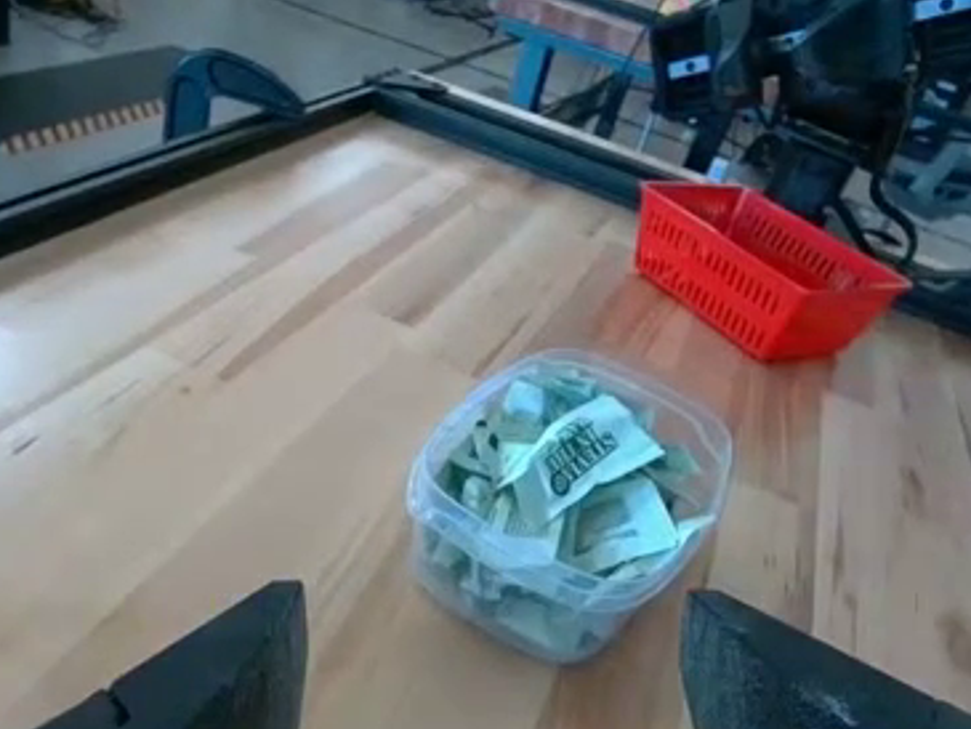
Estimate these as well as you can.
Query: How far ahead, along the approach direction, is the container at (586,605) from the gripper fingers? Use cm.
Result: 15.4
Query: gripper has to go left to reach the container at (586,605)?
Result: No
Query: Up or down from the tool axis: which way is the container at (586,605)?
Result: down
